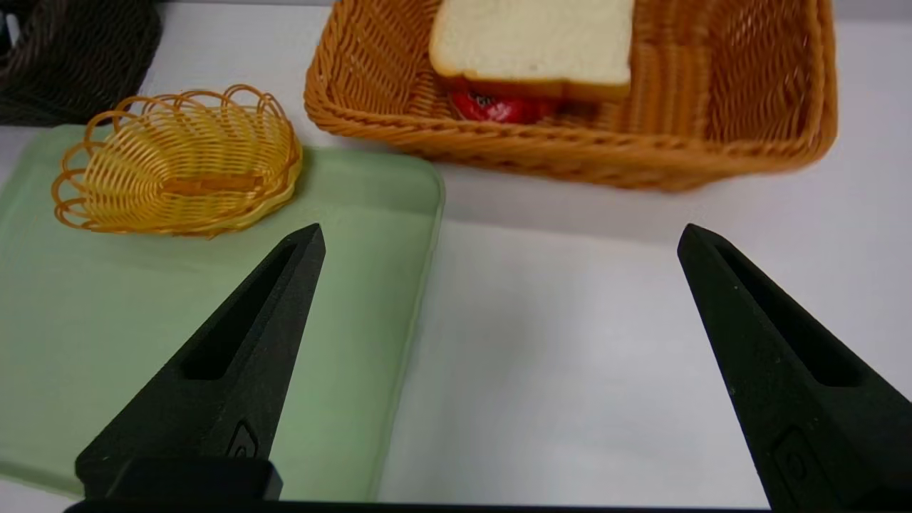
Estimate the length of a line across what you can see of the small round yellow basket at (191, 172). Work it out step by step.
True span ≈ 18.0 cm
Edges: (55, 180), (302, 151)
Span in the image = √((302 - 55)² + (180 - 151)²) = 249 px
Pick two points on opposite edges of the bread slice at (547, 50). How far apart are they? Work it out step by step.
True span ≈ 13.1 cm
Edges: (429, 50), (630, 50)
Span in the image = 630 - 429 = 201 px
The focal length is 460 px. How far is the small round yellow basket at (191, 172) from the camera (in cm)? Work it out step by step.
Depth = focal length × true span / span in the image = 460 × 18.0 / 249 = 33.3 cm
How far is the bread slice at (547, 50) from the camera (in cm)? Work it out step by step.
Depth = focal length × true span / span in the image = 460 × 13.1 / 201 = 30.0 cm
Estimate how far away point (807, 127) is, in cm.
22.5
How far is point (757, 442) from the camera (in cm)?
8.4
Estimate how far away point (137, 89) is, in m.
0.419
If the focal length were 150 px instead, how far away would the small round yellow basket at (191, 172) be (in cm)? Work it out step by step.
Depth = focal length × true span / span in the image = 150 × 18.0 / 249 = 10.8 cm
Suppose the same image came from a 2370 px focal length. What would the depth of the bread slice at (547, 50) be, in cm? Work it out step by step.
Depth = focal length × true span / span in the image = 2370 × 13.1 / 201 = 154.5 cm
